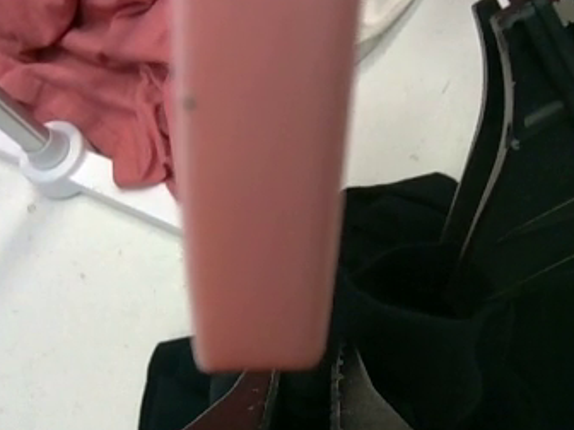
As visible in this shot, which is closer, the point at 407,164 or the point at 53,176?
the point at 407,164

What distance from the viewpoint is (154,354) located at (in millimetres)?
480

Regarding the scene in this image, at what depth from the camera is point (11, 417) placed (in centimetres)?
50.4

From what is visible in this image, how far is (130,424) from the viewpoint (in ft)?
1.563

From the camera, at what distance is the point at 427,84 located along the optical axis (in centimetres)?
52.2

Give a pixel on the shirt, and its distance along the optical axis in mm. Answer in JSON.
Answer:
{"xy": [564, 367], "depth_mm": 400}

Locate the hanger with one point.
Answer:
(265, 111)

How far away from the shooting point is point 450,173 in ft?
1.601

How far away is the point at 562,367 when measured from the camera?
40.0cm

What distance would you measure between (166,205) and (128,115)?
0.299 feet

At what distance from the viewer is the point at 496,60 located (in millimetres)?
285

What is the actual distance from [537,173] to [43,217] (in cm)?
43.9

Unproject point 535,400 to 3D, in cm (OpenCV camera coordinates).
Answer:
(15.3, 11.4, 39.1)

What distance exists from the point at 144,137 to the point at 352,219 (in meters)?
0.181

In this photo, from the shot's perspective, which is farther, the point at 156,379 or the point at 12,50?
the point at 12,50

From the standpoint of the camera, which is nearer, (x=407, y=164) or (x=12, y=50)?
(x=407, y=164)

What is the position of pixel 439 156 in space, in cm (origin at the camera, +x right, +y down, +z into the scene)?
(11.5, -4.4, 49.5)

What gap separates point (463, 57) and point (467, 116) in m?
0.053

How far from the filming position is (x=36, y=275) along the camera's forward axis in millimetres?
548
